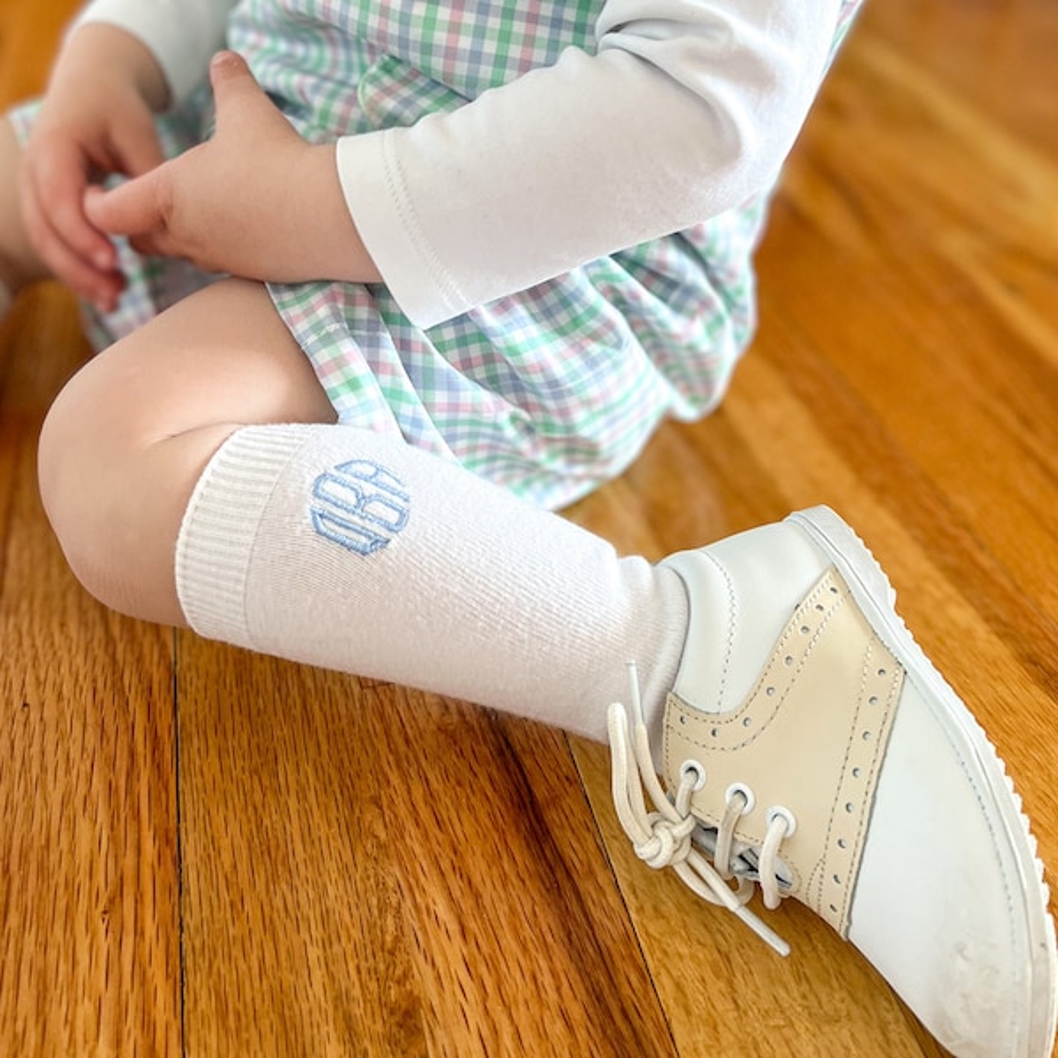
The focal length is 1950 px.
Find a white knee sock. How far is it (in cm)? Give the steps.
Position in the image: (420, 577)
Opposite edges: (187, 510), (678, 658)
Size in pixels = sqrt((678 - 187)^2 + (658 - 510)^2) = 513 px
Real size ≈ 12.8 cm
Depth = focal length * real size / size in pixels = 1950 * 12.8 / 513 = 48.7 cm
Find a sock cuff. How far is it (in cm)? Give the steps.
Position in the image: (230, 528)
Opposite edges: (198, 632), (260, 427)
Size in pixels = sqrt((260 - 198)^2 + (632 - 427)^2) = 214 px
Real size ≈ 5.4 cm
Depth = focal length * real size / size in pixels = 1950 * 5.4 / 214 = 49.2 cm
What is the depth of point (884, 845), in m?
0.458
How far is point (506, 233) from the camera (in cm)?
51.2
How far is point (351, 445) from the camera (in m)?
0.499
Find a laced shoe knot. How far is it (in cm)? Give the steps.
Position in the image: (665, 841)
Opposite edges: (644, 861), (693, 817)
Size in pixels = sqrt((693 - 644)^2 + (861 - 817)^2) = 66 px
Real size ≈ 1.6 cm
Depth = focal length * real size / size in pixels = 1950 * 1.6 / 66 = 47.3 cm
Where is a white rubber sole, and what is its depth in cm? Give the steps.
Position in the image: (961, 734)
Opposite edges: (829, 512), (1051, 1046)
Size in pixels = sqrt((1051 - 829)^2 + (1046 - 512)^2) = 578 px
Real size ≈ 13.8 cm
Depth = focal length * real size / size in pixels = 1950 * 13.8 / 578 = 46.6 cm
